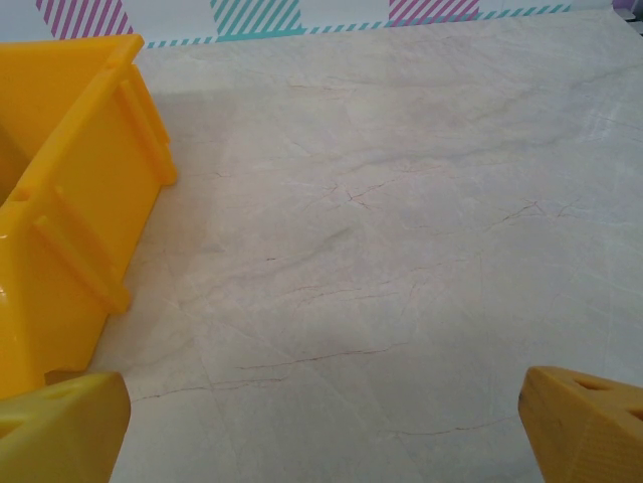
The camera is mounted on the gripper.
At what distance from the camera does the spot at (509, 228) appear (centimeters)? Spell it out.
twenty centimetres

From the camera, how far is the orange-yellow bin @ (60, 201) (centimeters)? Spell it out.
fifteen centimetres

depth check: the spot at (381, 231) beyond the spot at (271, 412)? Answer yes or no.
yes

does the spot at (558, 334) exceed 8.2 centimetres in distance from the camera
Answer yes or no.
yes

Quick one: the spot at (599, 384) or the spot at (570, 248), which is farther out from the camera?
the spot at (570, 248)

For this image, determine the depth of the spot at (583, 92). In centimeters, please. Spell it out.
twenty-seven centimetres

